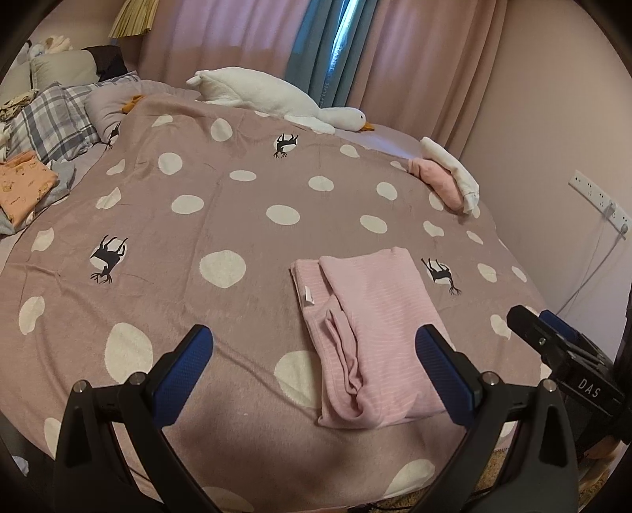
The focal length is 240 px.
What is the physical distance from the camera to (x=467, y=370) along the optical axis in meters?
0.07

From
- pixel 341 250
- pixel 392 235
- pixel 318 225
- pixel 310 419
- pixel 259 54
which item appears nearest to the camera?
pixel 310 419

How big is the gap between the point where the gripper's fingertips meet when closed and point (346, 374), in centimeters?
12.3

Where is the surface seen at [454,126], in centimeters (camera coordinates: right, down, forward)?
(96.2, -92.6, 131.7)

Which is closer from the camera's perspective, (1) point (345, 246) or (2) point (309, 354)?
(2) point (309, 354)

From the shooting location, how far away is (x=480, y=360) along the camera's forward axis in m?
0.30

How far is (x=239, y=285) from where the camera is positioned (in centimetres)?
30.8

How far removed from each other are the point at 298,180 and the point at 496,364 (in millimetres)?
600

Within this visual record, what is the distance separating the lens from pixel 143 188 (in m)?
0.42

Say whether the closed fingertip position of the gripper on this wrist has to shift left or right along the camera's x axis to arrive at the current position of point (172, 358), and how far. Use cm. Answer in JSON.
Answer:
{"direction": "left", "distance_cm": 5.6}

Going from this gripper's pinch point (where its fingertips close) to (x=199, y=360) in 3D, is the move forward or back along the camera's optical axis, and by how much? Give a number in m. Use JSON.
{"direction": "back", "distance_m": 0.038}

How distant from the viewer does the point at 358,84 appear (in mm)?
1137

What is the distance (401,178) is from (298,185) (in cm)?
35.1

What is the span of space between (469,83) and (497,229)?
1.01 m

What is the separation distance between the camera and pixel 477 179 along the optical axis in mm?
1319

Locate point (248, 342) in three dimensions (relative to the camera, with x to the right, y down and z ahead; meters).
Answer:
(-0.075, 0.093, 0.248)

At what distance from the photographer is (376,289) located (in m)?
0.33

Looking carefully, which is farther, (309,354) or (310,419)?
(309,354)

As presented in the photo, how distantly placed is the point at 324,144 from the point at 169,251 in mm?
558

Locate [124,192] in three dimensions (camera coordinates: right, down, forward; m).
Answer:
(-0.419, -0.143, 0.389)

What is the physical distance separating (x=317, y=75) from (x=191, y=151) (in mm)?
1019

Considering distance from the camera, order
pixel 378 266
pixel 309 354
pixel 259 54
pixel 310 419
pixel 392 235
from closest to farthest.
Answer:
pixel 310 419 < pixel 309 354 < pixel 378 266 < pixel 392 235 < pixel 259 54

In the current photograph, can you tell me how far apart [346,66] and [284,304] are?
1.41 m

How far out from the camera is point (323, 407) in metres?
0.21

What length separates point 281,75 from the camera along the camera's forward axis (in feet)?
3.63

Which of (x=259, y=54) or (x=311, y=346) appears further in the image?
(x=259, y=54)

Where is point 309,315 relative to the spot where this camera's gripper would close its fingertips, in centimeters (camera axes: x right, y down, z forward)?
(-0.9, 3.2, 14.9)
